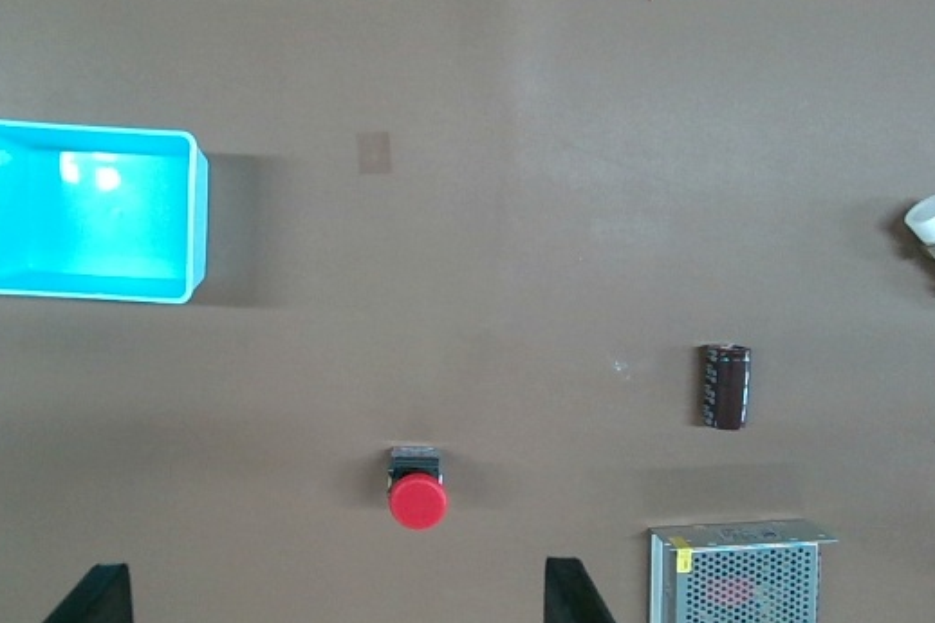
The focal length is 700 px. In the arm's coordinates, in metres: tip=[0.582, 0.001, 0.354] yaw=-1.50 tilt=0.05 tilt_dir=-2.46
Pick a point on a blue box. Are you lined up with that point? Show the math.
Blue box: at (78, 210)
Spot straight below the gripper: (360, 334)
Offset right in the picture ≈ -0.204 m
Offset up in the picture ≈ 0.097 m
Picture right, in the arm's axes = (cos(yaw), sin(yaw)) = (cos(-1.50), sin(-1.50)) = (0.071, -0.997)
Picture up, in the arm's axes = (-sin(yaw), cos(yaw)) = (0.997, 0.071)
Move = offset right × picture right + offset up × picture up = -0.204 × (0.071, -0.997) + 0.097 × (0.997, 0.071) = (0.082, 0.210) m
Target = tip + move = (0.582, 0.001) + (0.082, 0.210) = (0.664, 0.211) m
Distance to move = √(0.082² + 0.210²) = 0.225 m
Lined up (within 0.02 m)? 0.225 ≥ 0.02, so no
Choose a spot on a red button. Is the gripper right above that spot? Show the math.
Red button: at (419, 502)
Spot straight below the gripper: (360, 334)
Offset right in the picture ≈ 0.039 m
Offset up in the picture ≈ -0.105 m
Picture right, in the arm's axes = (cos(yaw), sin(yaw)) = (cos(-1.50), sin(-1.50)) = (0.071, -0.997)
Picture up, in the arm's axes = (-sin(yaw), cos(yaw)) = (0.997, 0.071)
Move = offset right × picture right + offset up × picture up = 0.039 × (0.071, -0.997) + (-0.105) × (0.997, 0.071) = (-0.102, -0.046) m
Target = tip + move = (0.582, 0.001) + (-0.102, -0.046) = (0.480, -0.045) m
Distance to move = √((-0.102)² + (-0.046)²) = 0.112 m
Lined up (within 0.02 m)? 0.112 ≥ 0.02, so no
